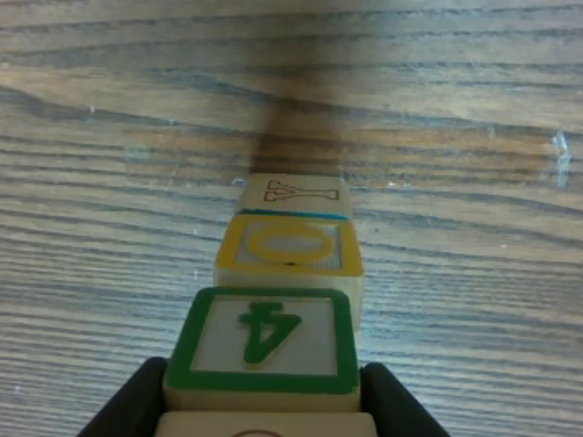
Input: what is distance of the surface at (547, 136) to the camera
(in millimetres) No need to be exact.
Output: 151 millimetres
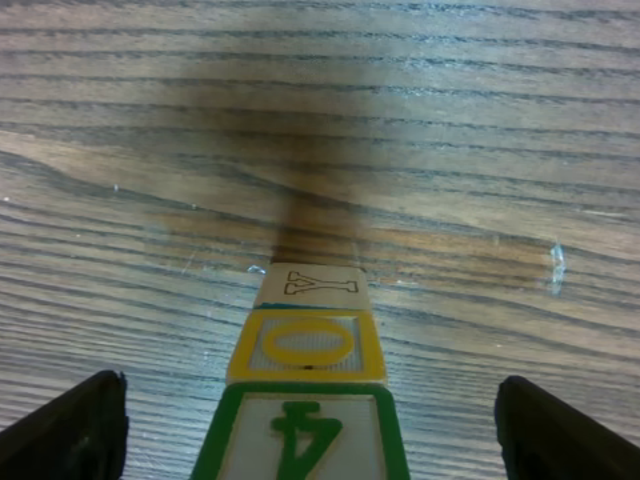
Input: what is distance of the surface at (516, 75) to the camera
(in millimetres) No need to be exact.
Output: 120 millimetres
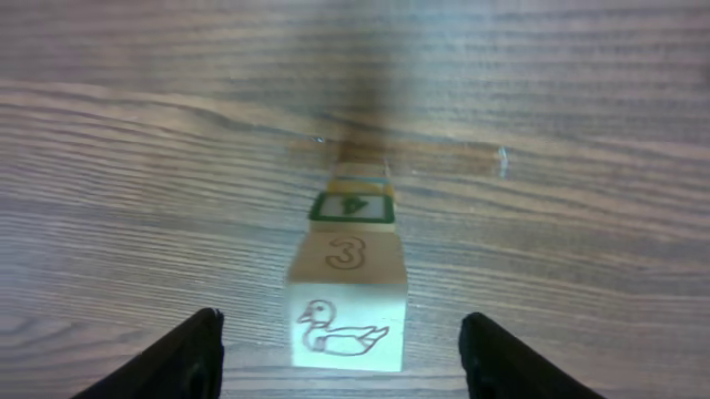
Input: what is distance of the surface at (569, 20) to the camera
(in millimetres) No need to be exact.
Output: 173 millimetres
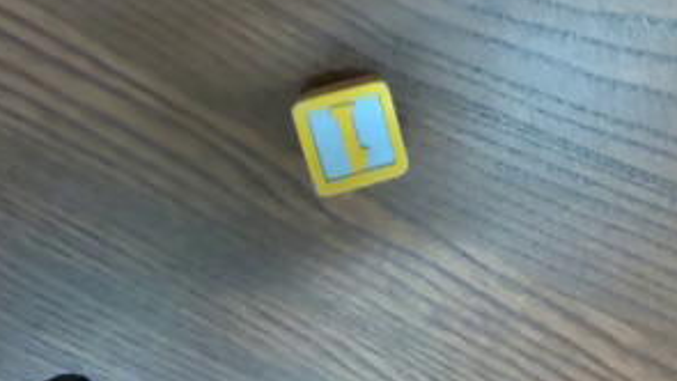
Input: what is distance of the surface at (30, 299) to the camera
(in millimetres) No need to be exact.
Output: 276 millimetres
